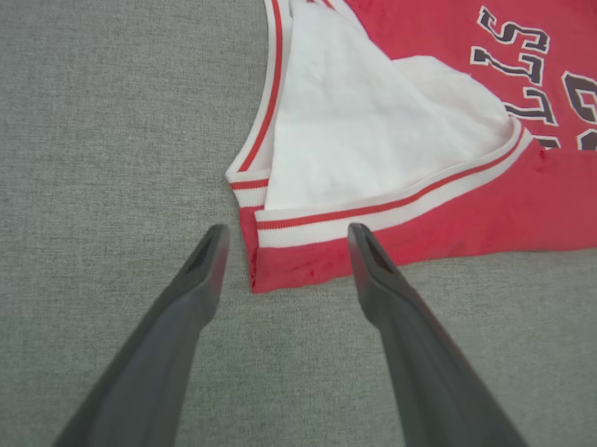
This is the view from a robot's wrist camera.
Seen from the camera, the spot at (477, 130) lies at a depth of 16.7 centimetres.
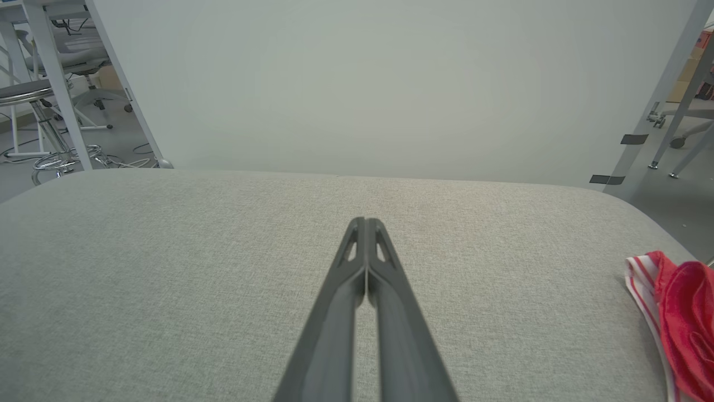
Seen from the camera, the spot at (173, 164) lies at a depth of 86.3 centimetres.
